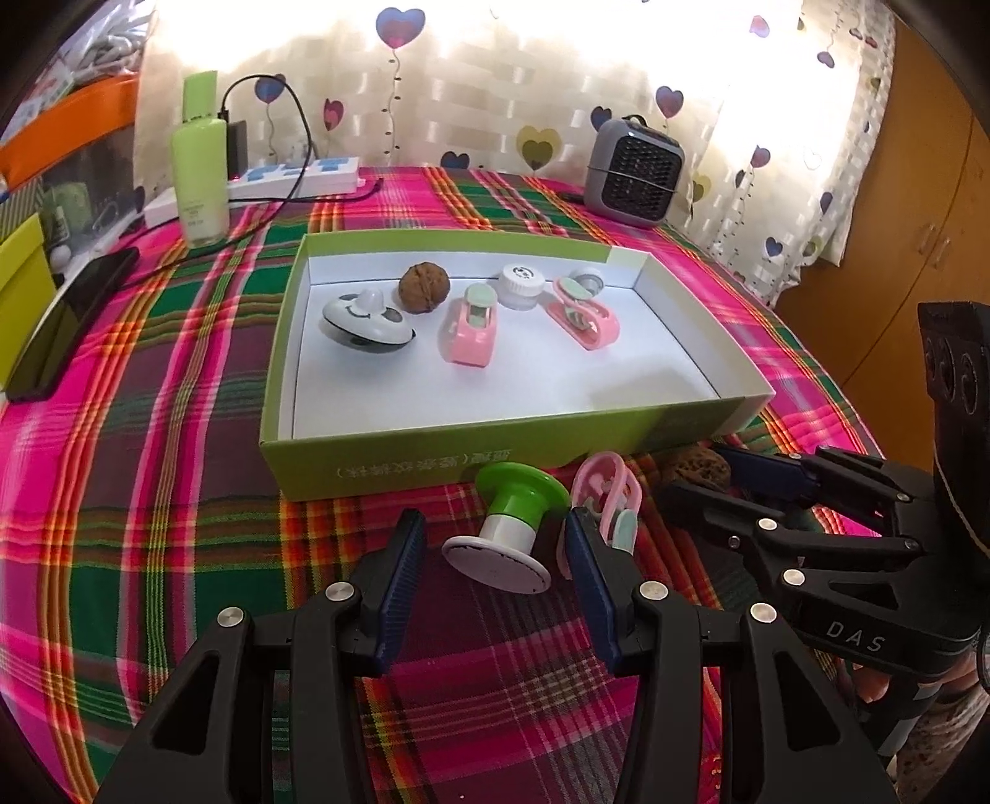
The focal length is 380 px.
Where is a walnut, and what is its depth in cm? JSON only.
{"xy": [424, 288], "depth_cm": 18.7}
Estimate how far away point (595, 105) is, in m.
0.417
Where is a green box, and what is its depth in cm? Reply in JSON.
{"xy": [434, 452], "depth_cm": 11.9}
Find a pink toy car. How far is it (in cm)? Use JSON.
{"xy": [474, 334], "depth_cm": 16.8}
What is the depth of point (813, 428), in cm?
22.2
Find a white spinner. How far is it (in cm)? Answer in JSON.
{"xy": [365, 319], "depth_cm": 15.7}
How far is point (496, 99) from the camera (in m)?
0.395
